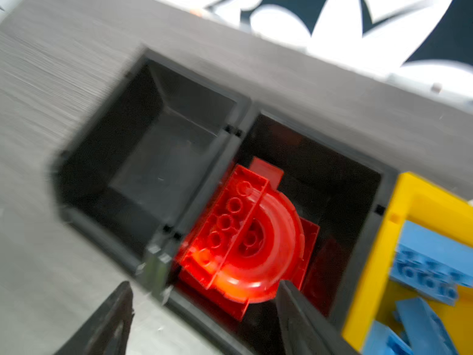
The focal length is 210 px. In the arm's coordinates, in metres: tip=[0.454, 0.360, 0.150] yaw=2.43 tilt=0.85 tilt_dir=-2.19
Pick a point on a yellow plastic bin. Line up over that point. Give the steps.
Yellow plastic bin: at (417, 208)
Where the gripper would land: (215, 278)
Offset right in the picture ~ 0.156 m
Offset up in the picture ~ 0.045 m
Picture right, in the arm's axes = (cos(yaw), sin(yaw)) = (cos(2.43), sin(2.43)) = (-0.757, 0.653)
Picture up, in the arm's axes = (-sin(yaw), cos(yaw)) = (-0.653, -0.757)
Move = offset right * picture right + offset up * picture up = 0.156 * (-0.757, 0.653) + 0.045 * (-0.653, -0.757) = (-0.147, 0.068) m
Target = tip + move = (0.454, 0.360) + (-0.147, 0.068) = (0.307, 0.428) m
Length of the move = sqrt((-0.147)**2 + 0.068**2) = 0.162 m
Lined up to begin with (within 0.02 m)? 0.162 >= 0.02, so no
